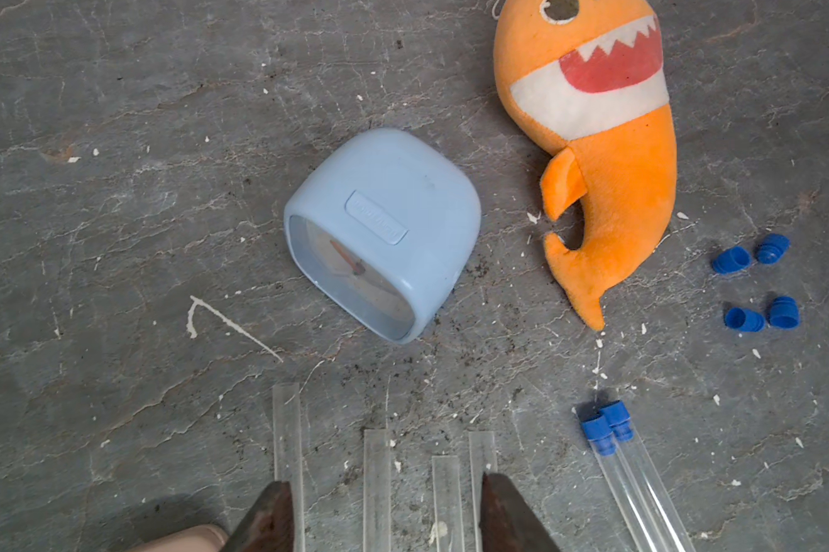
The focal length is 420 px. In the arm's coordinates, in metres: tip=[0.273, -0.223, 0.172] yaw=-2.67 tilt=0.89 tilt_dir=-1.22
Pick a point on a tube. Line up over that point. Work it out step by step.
Tube: pixel (377, 458)
Where the gripper would land: (349, 480)
Gap right in the picture ≈ 0.016 m
Gap up in the picture ≈ 0.011 m
Picture right, in the arm's axes = (cos(yaw), sin(yaw)) = (cos(-2.67), sin(-2.67)) = (-0.891, -0.454)
Picture up, in the arm's axes = (-sin(yaw), cos(yaw)) = (0.454, -0.891)
Move = gap right × picture right + gap up × picture up = 0.016 × (-0.891, -0.454) + 0.011 × (0.454, -0.891) = (-0.009, -0.017) m
Target = tip + move = (0.273, -0.223) + (-0.009, -0.017) = (0.264, -0.240) m
Distance to move = √((-0.009)² + (-0.017)²) = 0.019 m
Lined up already (within 0.02 m)? 0.019 < 0.02, so yes
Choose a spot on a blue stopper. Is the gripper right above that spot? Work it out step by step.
Blue stopper: pixel (741, 319)
Where the gripper would land: (349, 480)
Gap right in the picture ≈ 0.272 m
Gap up in the picture ≈ 0.094 m
Picture right, in the arm's axes = (cos(yaw), sin(yaw)) = (cos(-2.67), sin(-2.67)) = (-0.891, -0.454)
Picture up, in the arm's axes = (-sin(yaw), cos(yaw)) = (0.454, -0.891)
Move = gap right × picture right + gap up × picture up = 0.272 × (-0.891, -0.454) + 0.094 × (0.454, -0.891) = (-0.200, -0.207) m
Target = tip + move = (0.273, -0.223) + (-0.200, -0.207) = (0.073, -0.430) m
Distance to move = √((-0.200)² + (-0.207)²) = 0.288 m
Lined up (within 0.02 m)? 0.288 ≥ 0.02, so no
